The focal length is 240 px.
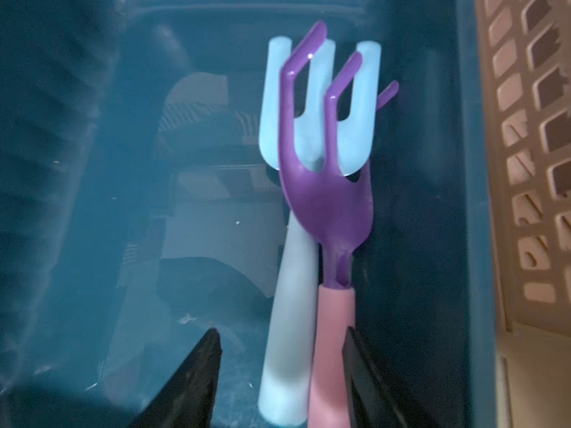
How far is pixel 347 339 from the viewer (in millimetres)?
100

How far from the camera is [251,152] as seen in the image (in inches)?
6.68

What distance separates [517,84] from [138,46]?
257 millimetres

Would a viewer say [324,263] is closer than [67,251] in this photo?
Yes

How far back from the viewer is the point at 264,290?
15.0cm

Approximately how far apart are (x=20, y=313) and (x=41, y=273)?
0.023 m

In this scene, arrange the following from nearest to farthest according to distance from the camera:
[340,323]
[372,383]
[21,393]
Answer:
[372,383], [340,323], [21,393]

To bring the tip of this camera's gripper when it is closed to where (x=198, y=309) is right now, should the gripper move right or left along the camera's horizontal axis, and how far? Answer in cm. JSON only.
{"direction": "left", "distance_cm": 5.4}

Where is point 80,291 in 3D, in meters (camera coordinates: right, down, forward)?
(-0.134, 0.047, 0.155)

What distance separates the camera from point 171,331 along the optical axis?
149 mm

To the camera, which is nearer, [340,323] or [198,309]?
[340,323]

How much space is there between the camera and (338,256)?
126 mm

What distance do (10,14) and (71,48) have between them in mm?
31

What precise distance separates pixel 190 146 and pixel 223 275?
91 millimetres

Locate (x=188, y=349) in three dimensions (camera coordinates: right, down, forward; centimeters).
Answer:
(-5.9, 7.7, 14.6)

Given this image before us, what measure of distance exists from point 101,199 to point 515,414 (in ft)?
0.888

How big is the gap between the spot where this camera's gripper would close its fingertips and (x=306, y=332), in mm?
32

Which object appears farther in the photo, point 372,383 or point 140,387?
point 140,387

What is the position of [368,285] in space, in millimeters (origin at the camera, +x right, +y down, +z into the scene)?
(48, 39, 141)

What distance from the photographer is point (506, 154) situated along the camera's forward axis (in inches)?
5.37

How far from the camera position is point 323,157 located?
0.135 m

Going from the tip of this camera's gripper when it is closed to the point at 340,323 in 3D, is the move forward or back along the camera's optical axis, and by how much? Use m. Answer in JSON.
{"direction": "forward", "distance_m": 0.024}

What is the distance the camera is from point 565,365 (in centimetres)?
10.1

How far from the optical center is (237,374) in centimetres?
14.1

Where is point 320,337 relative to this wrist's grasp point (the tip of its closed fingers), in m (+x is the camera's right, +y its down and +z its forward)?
(0.018, 0.008, 0.027)

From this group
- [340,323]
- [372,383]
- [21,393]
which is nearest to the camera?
[372,383]
